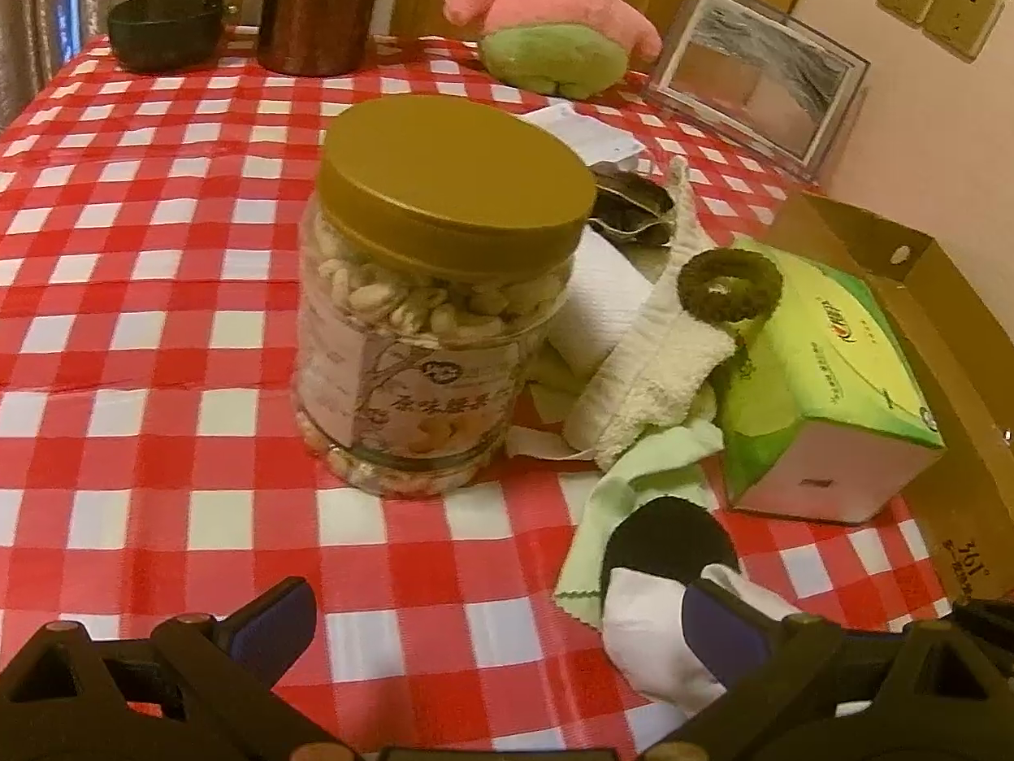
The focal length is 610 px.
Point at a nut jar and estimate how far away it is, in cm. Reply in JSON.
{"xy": [445, 214], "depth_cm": 15.9}
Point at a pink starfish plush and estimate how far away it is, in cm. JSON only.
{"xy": [558, 34], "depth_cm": 48.5}
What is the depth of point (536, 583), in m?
0.248
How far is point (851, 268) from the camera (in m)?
0.361
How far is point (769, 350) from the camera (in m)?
0.263
